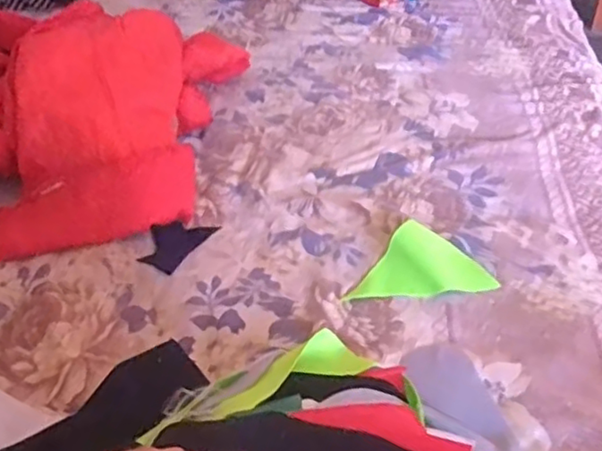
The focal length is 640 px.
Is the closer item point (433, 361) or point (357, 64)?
point (433, 361)

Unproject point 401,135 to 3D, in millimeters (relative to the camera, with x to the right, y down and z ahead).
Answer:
(166, -149, 1049)

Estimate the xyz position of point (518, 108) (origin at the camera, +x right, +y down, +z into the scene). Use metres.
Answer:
(0.375, -0.201, 1.093)

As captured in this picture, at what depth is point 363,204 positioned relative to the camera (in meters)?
0.926

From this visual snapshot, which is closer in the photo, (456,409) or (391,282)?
(456,409)

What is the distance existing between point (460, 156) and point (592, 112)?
0.887 ft

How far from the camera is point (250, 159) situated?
3.273ft

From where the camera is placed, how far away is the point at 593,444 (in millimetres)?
650

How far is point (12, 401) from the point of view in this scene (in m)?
0.681

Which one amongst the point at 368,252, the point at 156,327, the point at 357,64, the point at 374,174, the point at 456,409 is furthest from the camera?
the point at 357,64

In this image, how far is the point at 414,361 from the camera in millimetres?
724

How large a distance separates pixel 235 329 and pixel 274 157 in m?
0.336

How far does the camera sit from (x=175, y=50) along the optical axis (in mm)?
1050

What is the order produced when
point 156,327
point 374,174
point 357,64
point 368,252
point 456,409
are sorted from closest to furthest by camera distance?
1. point 456,409
2. point 156,327
3. point 368,252
4. point 374,174
5. point 357,64

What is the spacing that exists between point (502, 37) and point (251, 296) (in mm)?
824

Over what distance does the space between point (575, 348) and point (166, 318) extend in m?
0.475

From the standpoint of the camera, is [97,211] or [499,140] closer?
[97,211]

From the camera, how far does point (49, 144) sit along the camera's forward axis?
0.866 meters

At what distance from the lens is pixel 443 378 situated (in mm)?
704

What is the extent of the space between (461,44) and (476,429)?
0.842 metres

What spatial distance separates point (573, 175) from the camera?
38.00 inches

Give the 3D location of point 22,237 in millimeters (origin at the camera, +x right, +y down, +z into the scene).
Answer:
(-372, 16, 857)

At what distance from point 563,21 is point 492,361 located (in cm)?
91.0
